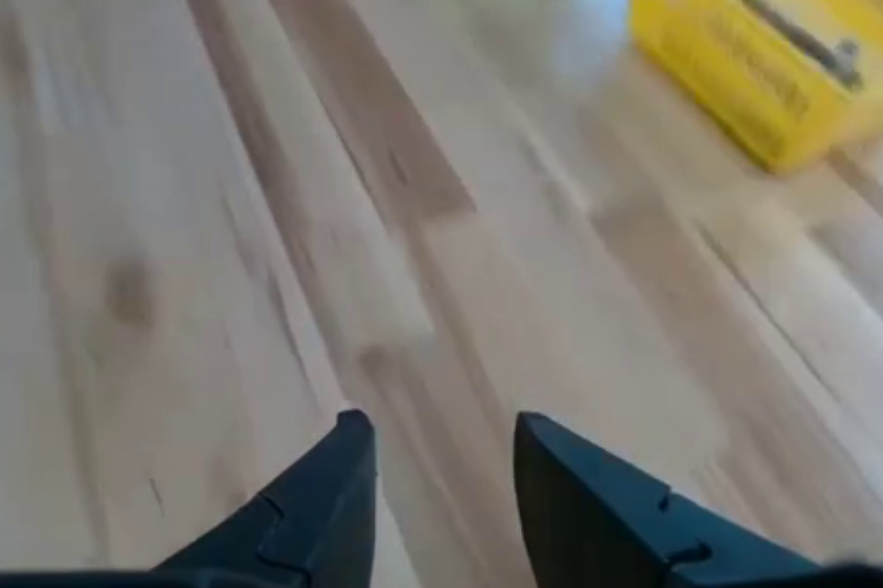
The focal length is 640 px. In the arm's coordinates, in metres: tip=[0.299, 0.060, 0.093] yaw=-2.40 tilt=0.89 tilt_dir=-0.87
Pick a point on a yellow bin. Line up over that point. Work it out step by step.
Yellow bin: at (823, 88)
Spot straight below the gripper: (414, 562)
Gap right in the image ≈ 0.171 m
Gap up in the image ≈ 0.179 m
Image right, in the arm's axes = (cos(yaw), sin(yaw)) = (cos(-2.40), sin(-2.40)) = (-0.737, -0.675)
Image up, in the arm's axes = (-sin(yaw), cos(yaw)) = (0.675, -0.737)
Move = gap right × image right + gap up × image up = 0.171 × (-0.737, -0.675) + 0.179 × (0.675, -0.737) = (-0.005, -0.247) m
Goal = tip + move = (0.299, 0.060) + (-0.005, -0.247) = (0.294, -0.187) m
Length of the move = √((-0.005)² + (-0.247)²) = 0.247 m
Lined up to begin with (within 0.02 m)? 0.247 ≥ 0.02, so no
